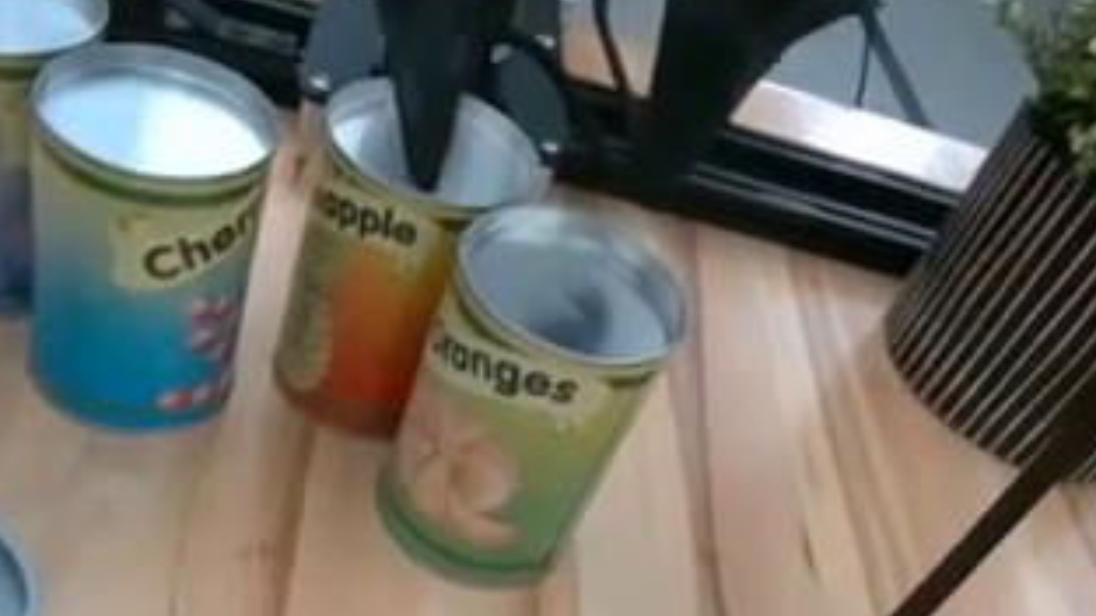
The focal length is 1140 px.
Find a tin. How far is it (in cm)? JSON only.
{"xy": [159, 131], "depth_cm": 31.6}
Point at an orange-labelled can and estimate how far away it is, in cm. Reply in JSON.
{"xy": [376, 264], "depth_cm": 34.3}
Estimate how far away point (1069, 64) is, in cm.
42.1
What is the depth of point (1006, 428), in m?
0.485
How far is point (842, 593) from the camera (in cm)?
41.0
